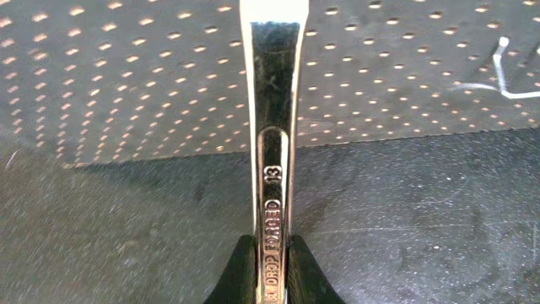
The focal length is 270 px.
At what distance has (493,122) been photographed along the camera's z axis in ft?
0.861

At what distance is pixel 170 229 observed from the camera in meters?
0.291

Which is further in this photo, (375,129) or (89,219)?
(89,219)

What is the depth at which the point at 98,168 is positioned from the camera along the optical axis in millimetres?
341

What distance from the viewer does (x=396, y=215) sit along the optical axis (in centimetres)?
25.8

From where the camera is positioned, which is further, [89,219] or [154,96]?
[89,219]

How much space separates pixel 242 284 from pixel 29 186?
0.404 metres

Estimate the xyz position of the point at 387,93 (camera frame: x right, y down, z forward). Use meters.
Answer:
(0.104, -0.050, 0.229)

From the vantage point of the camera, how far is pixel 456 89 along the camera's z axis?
0.735 feet

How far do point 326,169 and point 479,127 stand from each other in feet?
0.513

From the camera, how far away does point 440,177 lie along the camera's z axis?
265 millimetres

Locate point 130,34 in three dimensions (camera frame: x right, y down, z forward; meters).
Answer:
(-0.090, -0.079, 0.182)

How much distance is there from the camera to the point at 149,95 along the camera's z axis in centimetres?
23.3

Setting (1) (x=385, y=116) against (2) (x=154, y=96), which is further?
(1) (x=385, y=116)

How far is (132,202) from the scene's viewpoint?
12.32 inches

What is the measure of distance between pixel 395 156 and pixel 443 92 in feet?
0.256

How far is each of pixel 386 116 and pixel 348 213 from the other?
0.326 ft

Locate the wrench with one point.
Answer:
(272,127)
